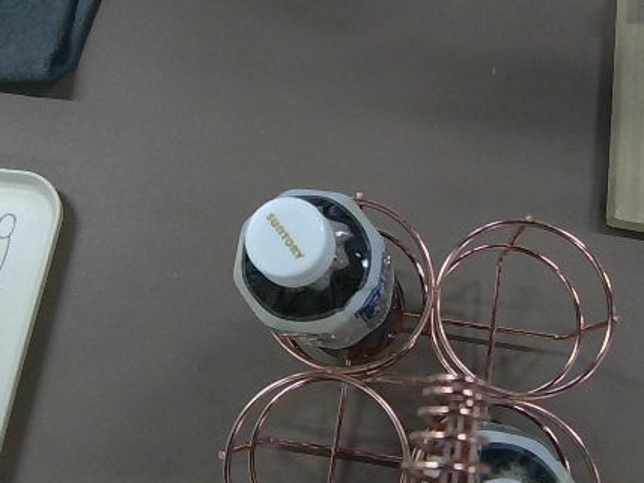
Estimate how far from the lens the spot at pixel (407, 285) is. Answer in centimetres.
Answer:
47.1 cm.
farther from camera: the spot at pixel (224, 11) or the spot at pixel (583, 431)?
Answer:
The spot at pixel (224, 11).
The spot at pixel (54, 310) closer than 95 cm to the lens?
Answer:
Yep.
